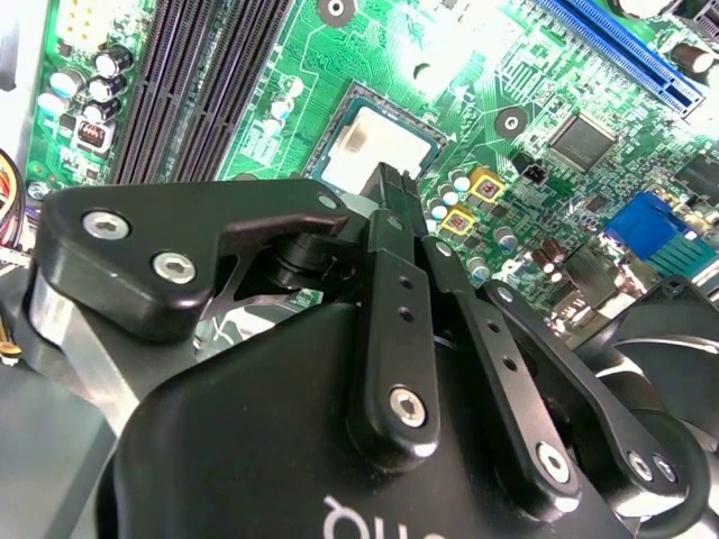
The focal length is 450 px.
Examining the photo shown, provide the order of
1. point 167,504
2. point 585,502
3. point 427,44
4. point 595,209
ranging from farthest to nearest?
1. point 595,209
2. point 427,44
3. point 585,502
4. point 167,504

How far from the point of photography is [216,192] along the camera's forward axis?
3.75 inches

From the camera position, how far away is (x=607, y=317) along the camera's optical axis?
18.3cm

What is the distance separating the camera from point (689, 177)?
0.573 ft

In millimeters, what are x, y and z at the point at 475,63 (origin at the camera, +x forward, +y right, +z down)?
(153, 41, -71)

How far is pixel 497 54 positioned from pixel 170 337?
14.0cm

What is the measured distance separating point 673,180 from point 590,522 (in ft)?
0.522

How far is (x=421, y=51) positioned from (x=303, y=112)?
0.047 meters

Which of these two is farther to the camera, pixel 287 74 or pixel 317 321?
pixel 287 74

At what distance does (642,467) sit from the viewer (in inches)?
3.65

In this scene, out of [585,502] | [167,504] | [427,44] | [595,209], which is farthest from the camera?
[595,209]

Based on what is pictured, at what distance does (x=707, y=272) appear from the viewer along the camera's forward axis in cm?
17.0

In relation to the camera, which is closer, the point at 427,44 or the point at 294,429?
the point at 294,429

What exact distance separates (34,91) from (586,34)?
0.633 feet

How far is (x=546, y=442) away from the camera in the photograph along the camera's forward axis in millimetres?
76

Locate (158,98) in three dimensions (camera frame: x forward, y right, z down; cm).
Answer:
(15.4, -6.9, -5.9)

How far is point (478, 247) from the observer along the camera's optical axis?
0.659 ft

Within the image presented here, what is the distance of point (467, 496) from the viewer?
0.068 meters

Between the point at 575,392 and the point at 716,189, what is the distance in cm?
11.9

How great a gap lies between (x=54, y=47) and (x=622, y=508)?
0.209 meters

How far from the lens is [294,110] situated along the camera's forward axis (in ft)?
0.535

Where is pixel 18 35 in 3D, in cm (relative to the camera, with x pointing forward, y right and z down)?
(15.5, -11.9, -8.2)

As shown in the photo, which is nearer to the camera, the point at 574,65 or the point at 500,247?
the point at 574,65
